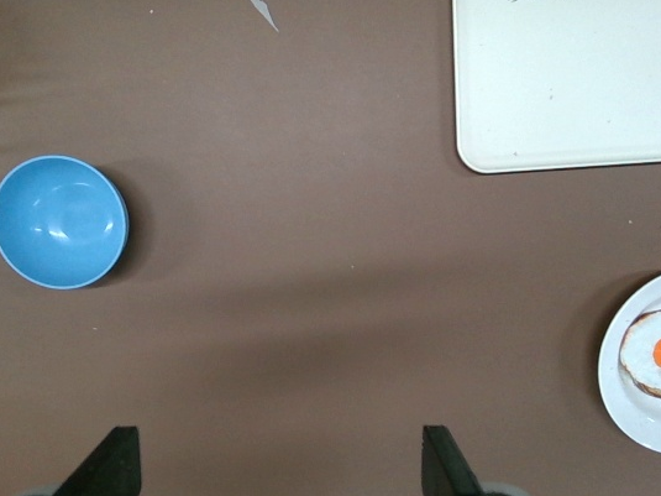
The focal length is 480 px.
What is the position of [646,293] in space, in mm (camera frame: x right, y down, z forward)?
(353, 51, 543)

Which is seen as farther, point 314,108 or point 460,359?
point 460,359

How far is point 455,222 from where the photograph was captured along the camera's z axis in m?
0.542

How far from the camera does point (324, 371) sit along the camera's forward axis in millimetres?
554

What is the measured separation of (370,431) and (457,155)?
334 mm

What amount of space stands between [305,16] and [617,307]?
0.482m

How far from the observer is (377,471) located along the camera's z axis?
0.573m

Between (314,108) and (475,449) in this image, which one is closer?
(314,108)

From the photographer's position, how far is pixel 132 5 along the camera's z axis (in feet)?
1.620

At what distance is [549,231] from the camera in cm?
55.0

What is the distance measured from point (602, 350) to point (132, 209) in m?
0.549

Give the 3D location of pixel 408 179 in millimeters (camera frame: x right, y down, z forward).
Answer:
(85, -75, 533)

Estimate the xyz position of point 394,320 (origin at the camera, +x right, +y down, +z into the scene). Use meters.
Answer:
(0.073, 0.084, 0.551)

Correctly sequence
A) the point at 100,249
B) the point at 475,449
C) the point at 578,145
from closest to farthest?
the point at 100,249 → the point at 578,145 → the point at 475,449

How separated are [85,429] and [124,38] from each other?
0.442 m

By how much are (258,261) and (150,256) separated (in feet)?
0.398

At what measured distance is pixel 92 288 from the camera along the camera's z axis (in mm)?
526

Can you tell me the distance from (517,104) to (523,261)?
17.4 centimetres

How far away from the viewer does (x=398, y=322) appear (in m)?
0.552

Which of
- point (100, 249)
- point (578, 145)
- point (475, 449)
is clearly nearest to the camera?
point (100, 249)

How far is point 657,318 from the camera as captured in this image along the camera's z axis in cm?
54.5

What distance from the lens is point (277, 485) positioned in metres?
0.568

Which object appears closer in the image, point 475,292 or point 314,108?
point 314,108
